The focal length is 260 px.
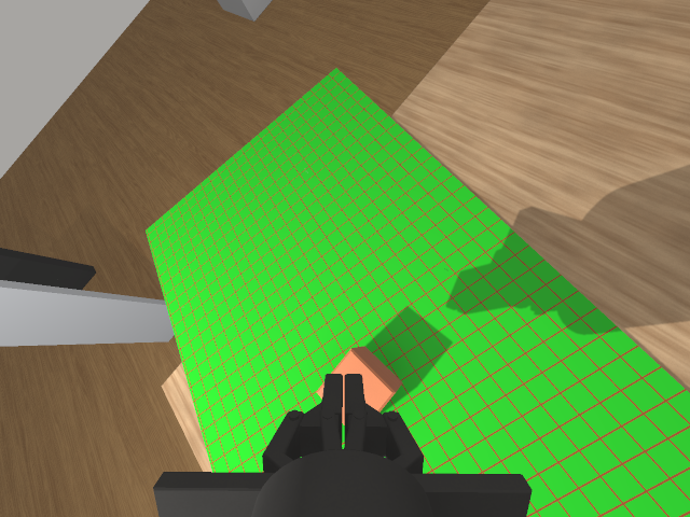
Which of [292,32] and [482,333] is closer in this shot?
[482,333]

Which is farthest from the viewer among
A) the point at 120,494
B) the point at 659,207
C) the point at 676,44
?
the point at 120,494

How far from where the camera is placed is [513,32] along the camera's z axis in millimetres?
258

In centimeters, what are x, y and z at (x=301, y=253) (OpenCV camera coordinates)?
(-4.5, -0.5, 26.7)

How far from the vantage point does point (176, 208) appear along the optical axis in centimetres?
35.2

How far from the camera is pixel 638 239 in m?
0.182

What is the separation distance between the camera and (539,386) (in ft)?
0.580

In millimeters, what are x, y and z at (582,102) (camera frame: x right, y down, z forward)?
(201, -132, 219)

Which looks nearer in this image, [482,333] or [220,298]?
[482,333]

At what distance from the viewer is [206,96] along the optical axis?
206.3 cm

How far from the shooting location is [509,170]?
0.224m

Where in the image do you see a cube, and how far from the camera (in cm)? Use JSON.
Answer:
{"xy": [373, 377], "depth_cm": 17.5}

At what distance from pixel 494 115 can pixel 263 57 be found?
7.639 ft

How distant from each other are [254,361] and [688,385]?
0.311 meters

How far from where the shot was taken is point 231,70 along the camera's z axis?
2.047 metres

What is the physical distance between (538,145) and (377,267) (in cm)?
17.2

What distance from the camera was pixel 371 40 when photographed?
5.358 ft

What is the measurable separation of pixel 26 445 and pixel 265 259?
8.841 feet
